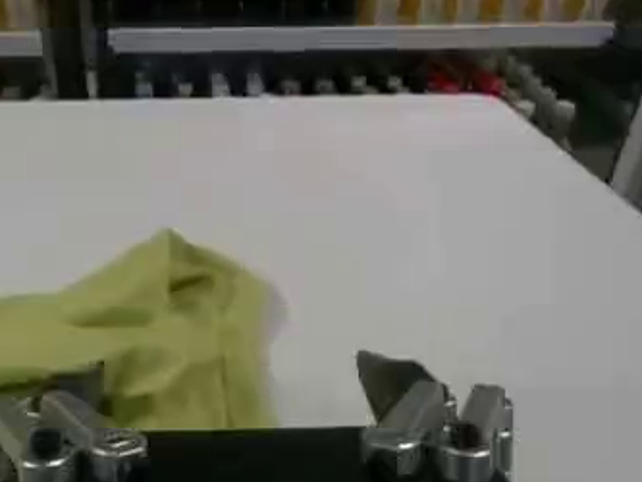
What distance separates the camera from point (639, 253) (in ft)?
1.49

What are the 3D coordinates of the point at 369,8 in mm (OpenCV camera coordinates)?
(79, -402, 1131)

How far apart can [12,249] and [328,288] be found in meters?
0.20

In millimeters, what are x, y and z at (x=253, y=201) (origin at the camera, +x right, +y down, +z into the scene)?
(-51, -29, 466)

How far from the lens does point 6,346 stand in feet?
0.94

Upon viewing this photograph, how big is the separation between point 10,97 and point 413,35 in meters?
0.77

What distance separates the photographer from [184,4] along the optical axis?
1071mm

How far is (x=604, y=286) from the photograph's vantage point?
0.41 meters

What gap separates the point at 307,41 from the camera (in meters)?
1.11

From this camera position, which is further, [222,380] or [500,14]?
[500,14]

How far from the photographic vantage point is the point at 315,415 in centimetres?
30.0

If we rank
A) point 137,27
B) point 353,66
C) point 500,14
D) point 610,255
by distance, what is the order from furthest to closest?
point 353,66
point 500,14
point 137,27
point 610,255

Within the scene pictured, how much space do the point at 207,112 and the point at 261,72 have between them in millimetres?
733

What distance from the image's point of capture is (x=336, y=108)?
635 mm

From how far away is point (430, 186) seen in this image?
1.679 ft

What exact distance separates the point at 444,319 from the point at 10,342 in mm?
231

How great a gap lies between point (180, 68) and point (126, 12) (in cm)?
23.7

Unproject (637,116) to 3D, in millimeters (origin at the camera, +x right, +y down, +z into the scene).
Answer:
(507, -203, 1130)

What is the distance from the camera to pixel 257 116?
23.65 inches

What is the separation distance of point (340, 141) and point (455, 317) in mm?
240

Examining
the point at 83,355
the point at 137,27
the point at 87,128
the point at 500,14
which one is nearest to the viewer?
the point at 83,355

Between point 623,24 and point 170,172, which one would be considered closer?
point 170,172

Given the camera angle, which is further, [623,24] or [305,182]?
[623,24]
